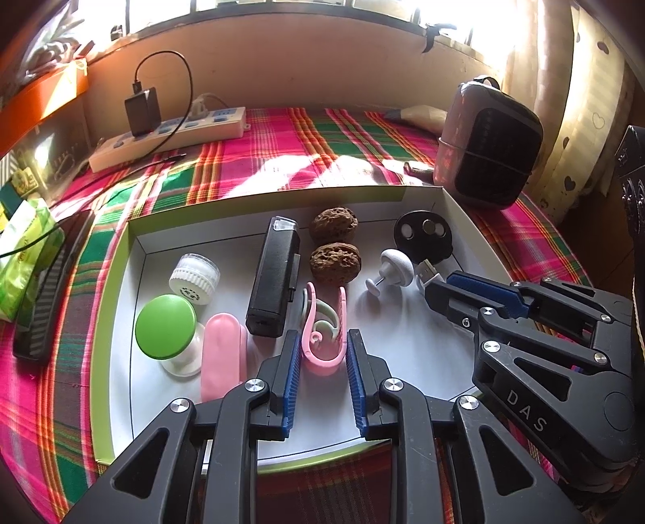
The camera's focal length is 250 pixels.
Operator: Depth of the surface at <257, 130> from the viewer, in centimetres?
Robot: 29.8 centimetres
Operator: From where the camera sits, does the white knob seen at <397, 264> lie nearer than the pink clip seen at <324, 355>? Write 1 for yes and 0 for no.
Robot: 0
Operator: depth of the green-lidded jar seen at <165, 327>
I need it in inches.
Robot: 3.7 inches
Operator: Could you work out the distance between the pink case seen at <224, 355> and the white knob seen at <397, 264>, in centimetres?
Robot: 10.4 centimetres
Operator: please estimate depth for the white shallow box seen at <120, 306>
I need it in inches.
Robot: 4.3 inches
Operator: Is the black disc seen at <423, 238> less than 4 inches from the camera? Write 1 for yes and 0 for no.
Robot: 0
